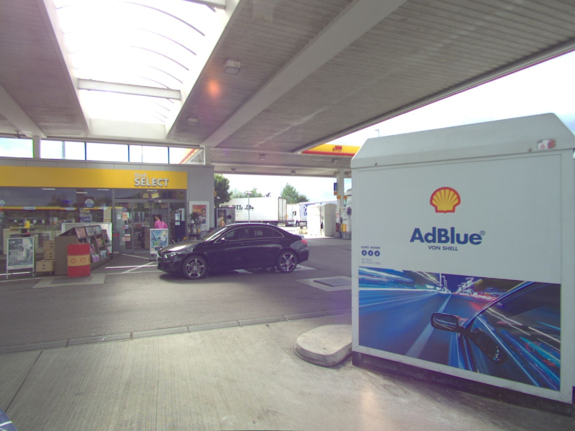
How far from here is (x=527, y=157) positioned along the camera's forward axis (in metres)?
2.95

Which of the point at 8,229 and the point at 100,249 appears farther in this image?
the point at 8,229

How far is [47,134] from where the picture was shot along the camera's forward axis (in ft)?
45.8

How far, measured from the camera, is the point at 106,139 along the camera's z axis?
50.0ft

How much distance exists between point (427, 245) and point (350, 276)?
21.7 ft

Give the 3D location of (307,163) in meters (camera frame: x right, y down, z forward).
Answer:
(1.26, -3.34, 23.75)

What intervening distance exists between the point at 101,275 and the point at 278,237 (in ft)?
17.1

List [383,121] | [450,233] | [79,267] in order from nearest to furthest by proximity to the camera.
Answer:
[450,233], [383,121], [79,267]

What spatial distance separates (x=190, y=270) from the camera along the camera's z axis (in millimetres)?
9270

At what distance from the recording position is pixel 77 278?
927 centimetres

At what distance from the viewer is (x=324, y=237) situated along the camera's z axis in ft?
88.4

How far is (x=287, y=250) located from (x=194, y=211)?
7367 millimetres

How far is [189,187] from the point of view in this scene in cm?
1667

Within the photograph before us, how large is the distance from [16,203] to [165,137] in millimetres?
13228

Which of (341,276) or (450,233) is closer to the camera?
(450,233)

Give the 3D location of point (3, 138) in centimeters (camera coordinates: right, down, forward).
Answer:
(-1158, -308, 1378)

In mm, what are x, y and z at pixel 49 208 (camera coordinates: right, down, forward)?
(-14603, -399, 20986)

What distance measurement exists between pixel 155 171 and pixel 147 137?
156 centimetres

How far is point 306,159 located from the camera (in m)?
22.4

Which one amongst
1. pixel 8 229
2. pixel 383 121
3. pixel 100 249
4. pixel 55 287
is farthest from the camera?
pixel 8 229

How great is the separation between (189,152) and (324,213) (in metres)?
11.8

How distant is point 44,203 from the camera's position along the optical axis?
75.0 ft

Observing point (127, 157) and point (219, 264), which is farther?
point (127, 157)
